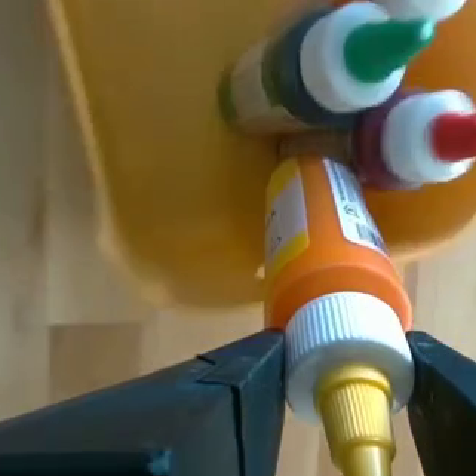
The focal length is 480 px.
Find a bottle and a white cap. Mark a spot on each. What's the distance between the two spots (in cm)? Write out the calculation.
Bottle: at (335, 295), depth ≈ 9.8 cm
White cap: at (343, 328), depth ≈ 9.1 cm
Gap across the image ≈ 0.6 cm
Depth gap = 9.8 - 9.1 = 0.7 cm
Straight-line distance = √(gap across the image² + depth gap²) = √(0.6² + 0.7²) = 0.9 cm
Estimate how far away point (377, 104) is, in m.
0.151
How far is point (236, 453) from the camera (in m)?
0.061
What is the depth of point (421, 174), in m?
0.147
